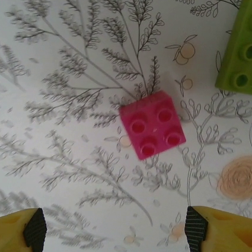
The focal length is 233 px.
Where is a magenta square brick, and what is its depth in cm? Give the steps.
Position in the image: (151, 125)
Opposite edges: (128, 134), (177, 114)
Apparent size = √((177 − 128)² + (134 − 114)²) = 53 px
True size ≈ 3.1 cm
Distance from the camera = focal length × true size / apparent size = 233 × 3.1 / 53 = 13.6 cm
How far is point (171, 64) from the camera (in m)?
0.143
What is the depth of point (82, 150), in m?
0.160
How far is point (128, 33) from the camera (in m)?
0.135
